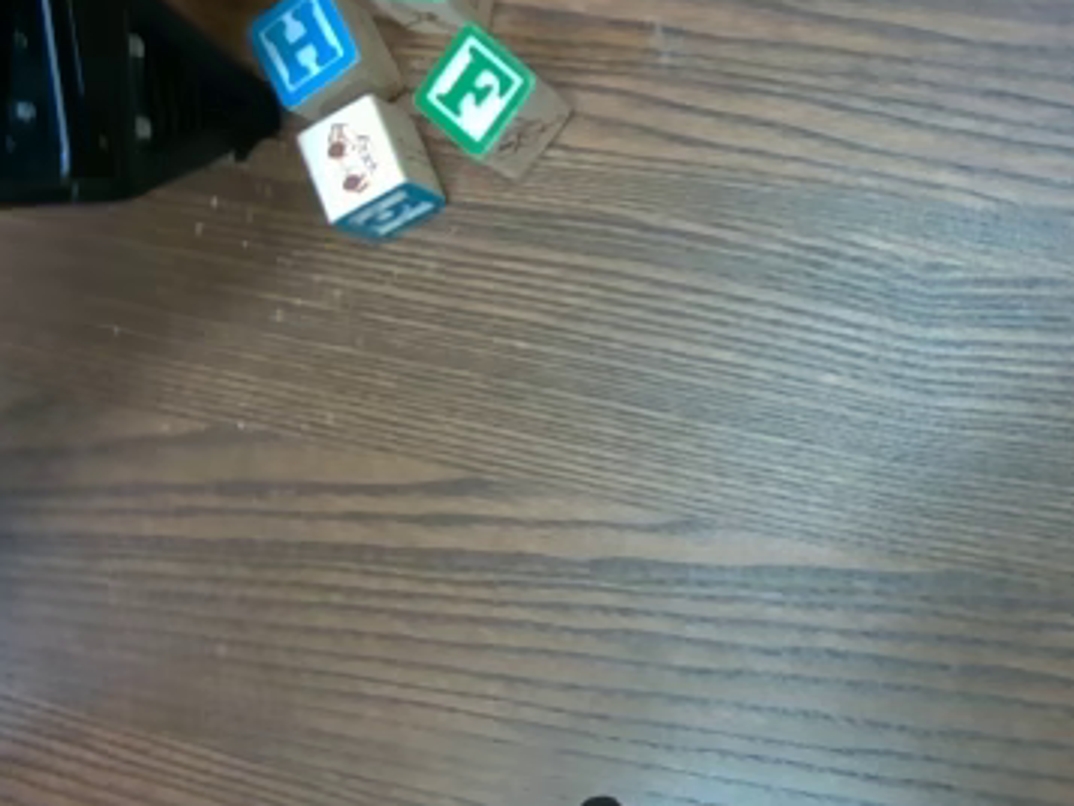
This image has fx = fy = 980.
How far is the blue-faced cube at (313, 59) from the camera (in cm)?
31.0
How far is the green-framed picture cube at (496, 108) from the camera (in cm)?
28.3
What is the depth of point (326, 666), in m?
0.349
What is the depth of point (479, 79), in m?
0.289
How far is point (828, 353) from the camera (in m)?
0.300
